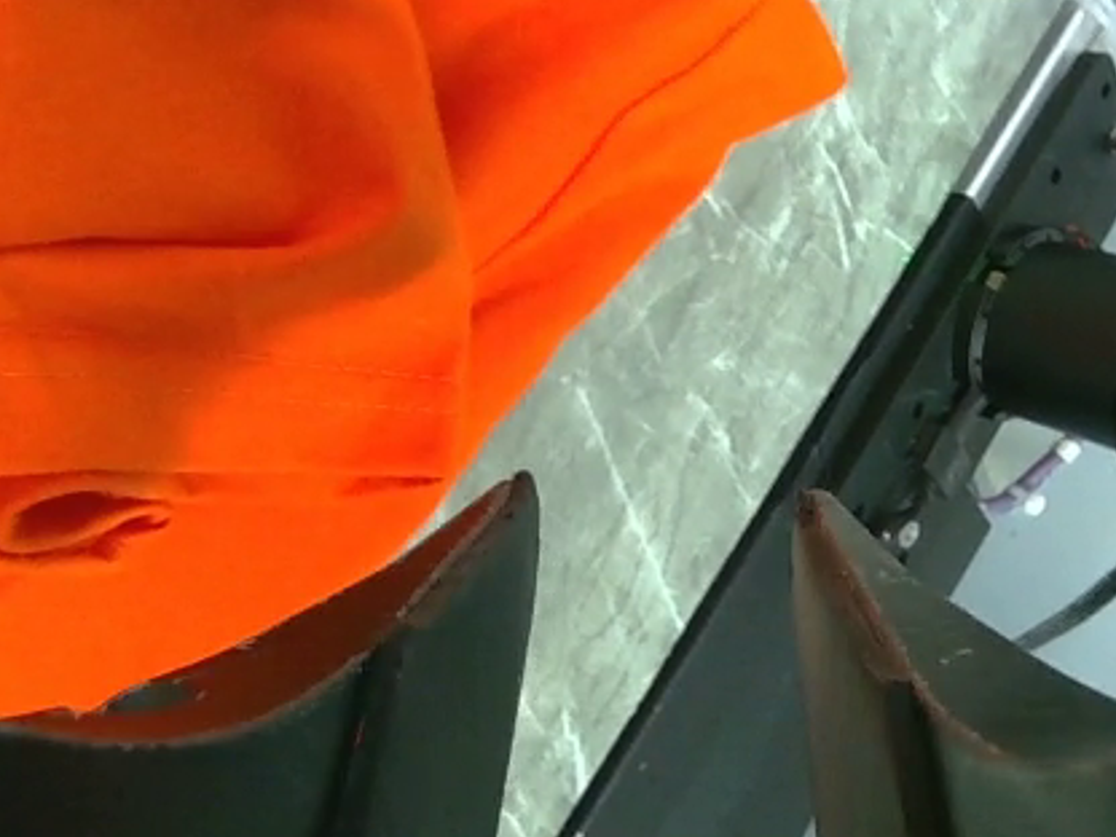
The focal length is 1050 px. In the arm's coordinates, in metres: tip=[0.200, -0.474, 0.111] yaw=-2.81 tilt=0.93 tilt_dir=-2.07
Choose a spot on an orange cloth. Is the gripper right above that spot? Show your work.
Orange cloth: at (293, 68)
Going straight down, the gripper lands at: (428, 403)
Error right in the image ≈ -0.021 m
Error up in the image ≈ 0.059 m
Image right, in the arm's axes = (cos(yaw), sin(yaw)) = (cos(-2.81), sin(-2.81)) = (-0.946, -0.326)
Image up, in the arm's axes = (-sin(yaw), cos(yaw)) = (0.326, -0.946)
Move = error right · image right + error up · image up = -0.021 · (-0.946, -0.326) + 0.059 · (0.326, -0.946) = (0.039, -0.049) m
Goal = tip + move = (0.200, -0.474) + (0.039, -0.049) = (0.239, -0.523) m
Length of the move = √(0.039² + (-0.049)²) = 0.063 m
Lined up (within 0.02 m)? 0.063 ≥ 0.02, so no
